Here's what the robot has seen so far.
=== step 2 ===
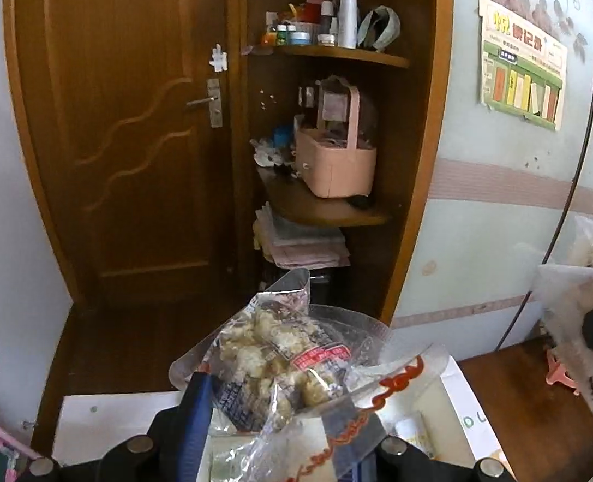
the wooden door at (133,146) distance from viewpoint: 115 cm
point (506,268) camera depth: 106 cm
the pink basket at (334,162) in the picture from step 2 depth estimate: 87 cm
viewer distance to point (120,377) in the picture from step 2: 112 cm
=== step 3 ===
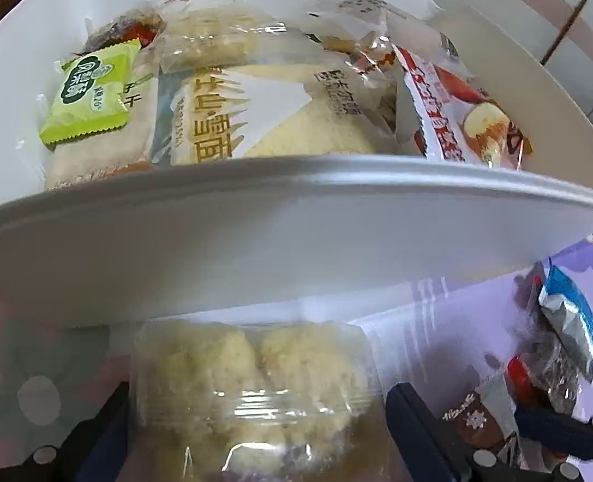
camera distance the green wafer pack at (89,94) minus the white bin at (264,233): 6 cm
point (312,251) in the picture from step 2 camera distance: 113 cm
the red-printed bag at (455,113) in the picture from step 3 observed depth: 13 cm
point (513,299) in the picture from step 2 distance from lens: 118 cm
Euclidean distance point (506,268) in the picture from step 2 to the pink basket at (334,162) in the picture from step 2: 75 cm
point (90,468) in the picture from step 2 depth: 5 cm
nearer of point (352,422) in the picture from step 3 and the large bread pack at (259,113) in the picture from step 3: point (352,422) in the picture from step 3
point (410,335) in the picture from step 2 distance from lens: 110 cm
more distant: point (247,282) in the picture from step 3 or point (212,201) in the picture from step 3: point (247,282) in the picture from step 3
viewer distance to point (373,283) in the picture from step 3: 14 cm
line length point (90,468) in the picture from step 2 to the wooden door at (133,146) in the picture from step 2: 130 cm
